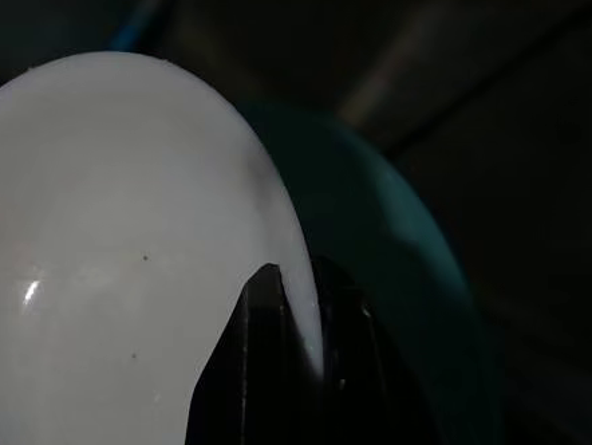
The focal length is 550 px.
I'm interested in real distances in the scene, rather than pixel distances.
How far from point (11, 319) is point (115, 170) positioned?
62 millimetres

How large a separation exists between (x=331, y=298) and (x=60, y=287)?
0.11 metres

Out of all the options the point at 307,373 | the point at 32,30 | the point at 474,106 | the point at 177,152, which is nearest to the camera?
the point at 307,373

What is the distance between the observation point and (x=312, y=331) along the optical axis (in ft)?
0.27

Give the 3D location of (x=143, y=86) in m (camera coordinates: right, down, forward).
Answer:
(-0.033, -0.030, 0.115)

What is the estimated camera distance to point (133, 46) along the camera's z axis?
309 mm

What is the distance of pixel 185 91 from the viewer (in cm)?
10.3

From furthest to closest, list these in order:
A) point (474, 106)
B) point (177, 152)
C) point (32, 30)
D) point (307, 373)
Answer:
point (474, 106) → point (32, 30) → point (177, 152) → point (307, 373)

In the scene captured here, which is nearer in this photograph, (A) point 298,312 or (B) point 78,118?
(A) point 298,312

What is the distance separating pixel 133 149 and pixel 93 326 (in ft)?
0.18

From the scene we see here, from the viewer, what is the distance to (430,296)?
0.11 metres

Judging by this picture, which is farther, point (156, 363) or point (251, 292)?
point (156, 363)

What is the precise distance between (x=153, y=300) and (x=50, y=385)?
0.149ft

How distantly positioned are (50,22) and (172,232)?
18.4 cm

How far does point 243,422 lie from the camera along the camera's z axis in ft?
0.23

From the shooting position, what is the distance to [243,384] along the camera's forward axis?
0.235 feet

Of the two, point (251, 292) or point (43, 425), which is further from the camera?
point (43, 425)

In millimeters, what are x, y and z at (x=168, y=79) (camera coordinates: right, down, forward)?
(-25, -28, 106)

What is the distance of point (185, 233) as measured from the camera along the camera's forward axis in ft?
0.46

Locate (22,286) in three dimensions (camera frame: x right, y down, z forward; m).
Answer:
(-0.085, 0.020, 0.164)

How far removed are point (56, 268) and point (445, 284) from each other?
0.11 meters

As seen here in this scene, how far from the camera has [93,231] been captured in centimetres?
15.5

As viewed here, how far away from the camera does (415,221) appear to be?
0.12 meters
